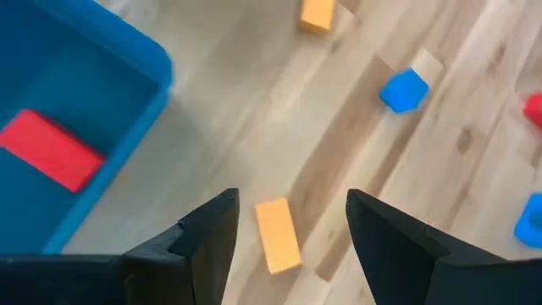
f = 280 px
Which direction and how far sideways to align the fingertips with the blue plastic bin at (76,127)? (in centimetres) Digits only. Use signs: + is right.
-17.0

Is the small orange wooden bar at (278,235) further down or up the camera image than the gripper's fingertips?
Down

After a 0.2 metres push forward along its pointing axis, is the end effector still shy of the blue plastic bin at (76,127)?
No

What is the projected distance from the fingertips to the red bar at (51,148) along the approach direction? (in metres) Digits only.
0.082

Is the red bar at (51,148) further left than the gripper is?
Yes

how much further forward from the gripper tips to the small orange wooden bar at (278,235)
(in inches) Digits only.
4.5

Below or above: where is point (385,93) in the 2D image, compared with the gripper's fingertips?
Above

